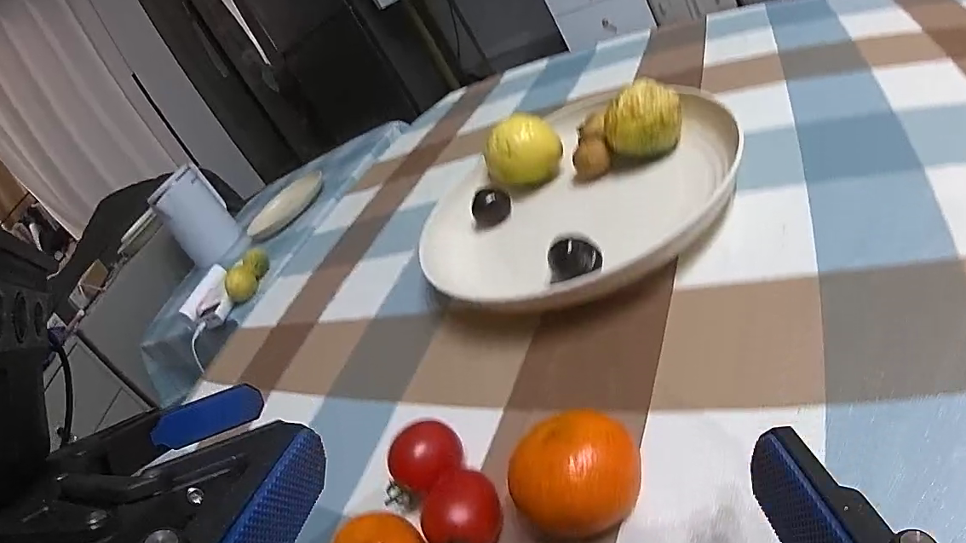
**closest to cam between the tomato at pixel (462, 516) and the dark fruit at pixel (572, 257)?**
the tomato

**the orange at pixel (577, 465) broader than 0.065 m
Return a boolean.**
False

